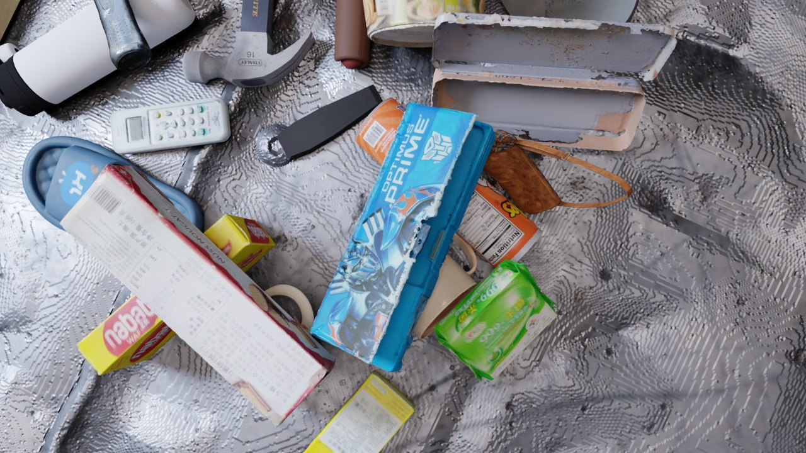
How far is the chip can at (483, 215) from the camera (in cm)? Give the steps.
Edges: (369, 114), (525, 254)
Actual span parallel to the image plane ≈ 22.1 cm
Span in pixels = sqrt((525 - 369)^2 + (254 - 114)^2) = 210 px
Focal length ≈ 580 px
Distance = focal length * actual span / span in pixels = 580 * 22.1 / 210 = 61.0 cm
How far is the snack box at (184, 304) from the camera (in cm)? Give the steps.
Edges: (89, 188), (307, 394)
Actual span parallel to the image plane ≈ 27.9 cm
Span in pixels = sqrt((307 - 89)^2 + (394 - 188)^2) = 300 px
Distance = focal length * actual span / span in pixels = 580 * 27.9 / 300 = 53.9 cm
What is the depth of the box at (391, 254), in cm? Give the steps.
Edges: (455, 110), (353, 354)
Actual span parallel to the image plane ≈ 24.4 cm
Span in pixels = sqrt((455 - 353)^2 + (354 - 110)^2) = 264 px
Distance = focal length * actual span / span in pixels = 580 * 24.4 / 264 = 53.6 cm
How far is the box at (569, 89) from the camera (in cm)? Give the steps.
Edges: (433, 33), (675, 48)
Actual span parallel to the image plane ≈ 23.9 cm
Span in pixels = sqrt((675 - 433)^2 + (48 - 33)^2) = 242 px
Distance = focal length * actual span / span in pixels = 580 * 23.9 / 242 = 57.3 cm
